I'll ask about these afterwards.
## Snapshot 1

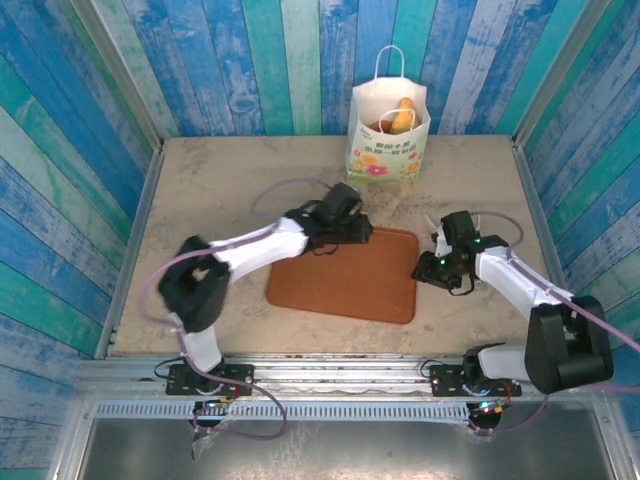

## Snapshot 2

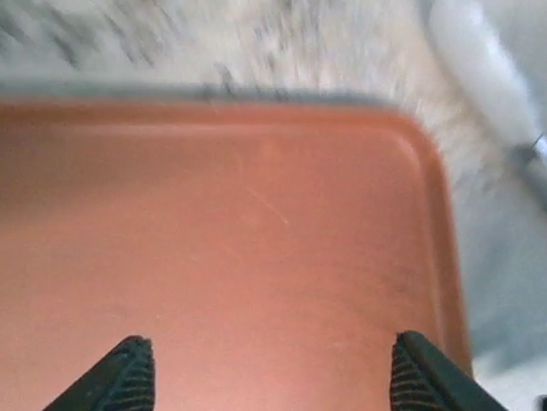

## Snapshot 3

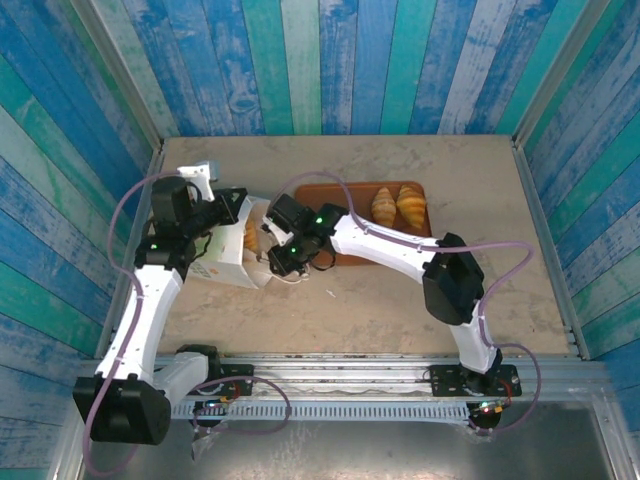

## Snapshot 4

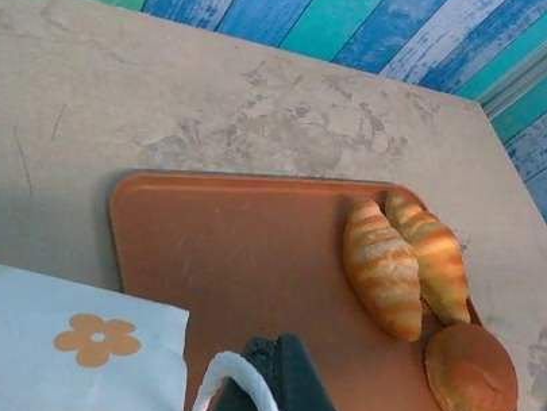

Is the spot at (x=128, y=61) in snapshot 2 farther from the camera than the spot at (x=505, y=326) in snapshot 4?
no

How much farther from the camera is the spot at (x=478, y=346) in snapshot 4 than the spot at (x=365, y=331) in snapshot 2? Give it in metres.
0.245

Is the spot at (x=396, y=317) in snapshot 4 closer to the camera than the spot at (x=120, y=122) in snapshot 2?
no

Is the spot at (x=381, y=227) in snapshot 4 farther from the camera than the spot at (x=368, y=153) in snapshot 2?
yes

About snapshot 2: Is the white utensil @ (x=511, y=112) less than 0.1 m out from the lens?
no

